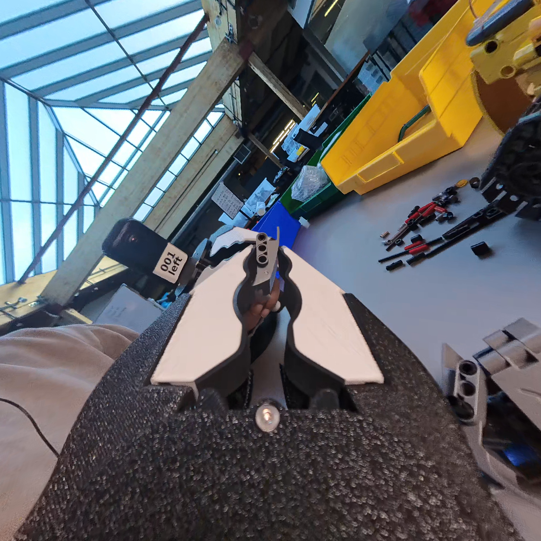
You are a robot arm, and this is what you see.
quick q: pixel 83,532 under 2.7 cm from the cam? Yes or no?
=> no
Could you figure out which of the grey assembly at 497,380 and pixel 342,0 is farther away? Reply in plain English.
=> Of the pair the grey assembly at 497,380 and pixel 342,0, the one farther out is pixel 342,0.
From the camera, how far is the grey beam at 261,248, in cm? Reply in plain English.
=> The grey beam at 261,248 sits 14 cm from the camera.
How far is the grey beam at 261,248 located from the grey assembly at 497,380, in cm? Reply in plain English.
=> The straight-line distance between the grey beam at 261,248 and the grey assembly at 497,380 is 12 cm.
Tell me how far into the scene pixel 27,214 sits, measured from the camera. Use cm. Reply in plain English.
=> As far as I can tell, pixel 27,214 is 457 cm from the camera.
Give me the depth of pixel 514,139. Use cm. Reply in plain English.
=> Pixel 514,139 sits 12 cm from the camera.
